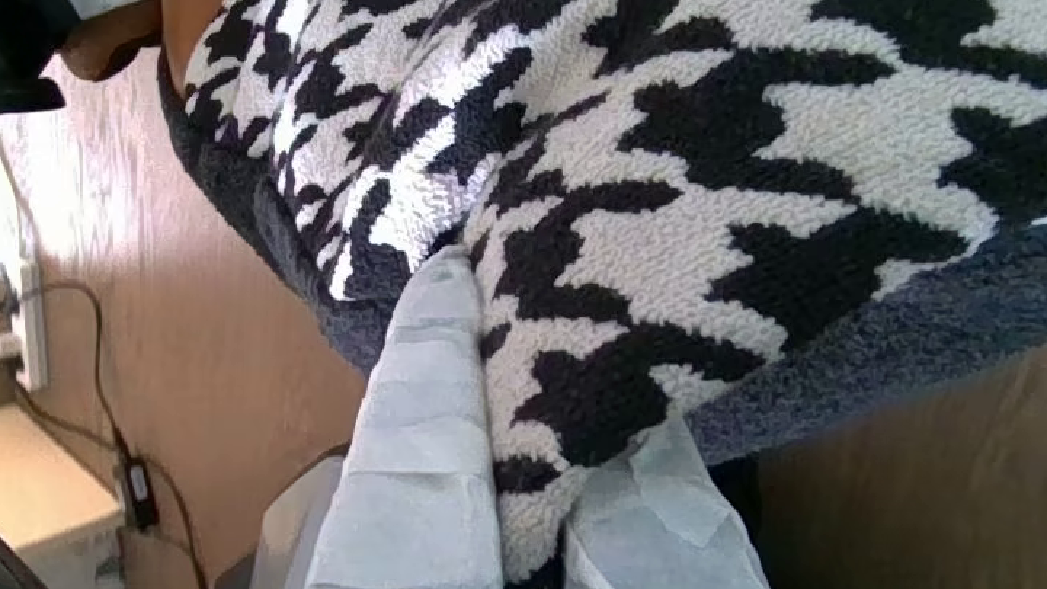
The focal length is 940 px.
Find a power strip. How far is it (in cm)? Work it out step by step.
Position in the image: (25, 274)
Endpoints: (22, 259), (35, 391)
Span in pixels = √((35 − 22)² + (391 − 259)²) = 133 px
True span ≈ 20.6 cm
Distance from the camera = focal length × true span / span in pixels = 940 × 20.6 / 133 = 145.6 cm
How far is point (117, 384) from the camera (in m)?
1.288
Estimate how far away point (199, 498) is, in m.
1.163
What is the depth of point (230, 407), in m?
1.079
